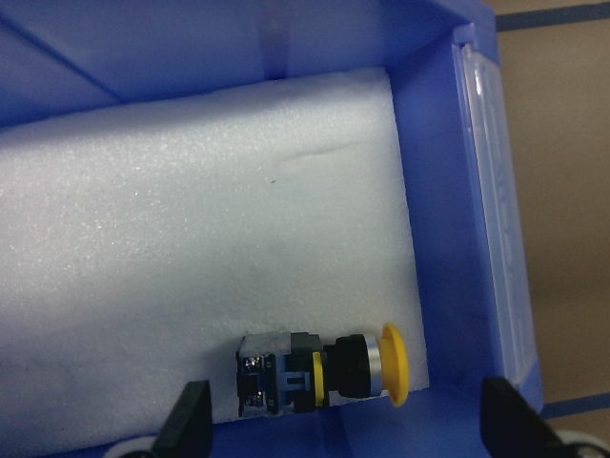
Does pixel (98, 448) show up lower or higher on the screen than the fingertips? lower
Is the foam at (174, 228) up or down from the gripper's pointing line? up
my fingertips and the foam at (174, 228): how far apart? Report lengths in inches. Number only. 4.6
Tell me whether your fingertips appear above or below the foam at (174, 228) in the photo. below
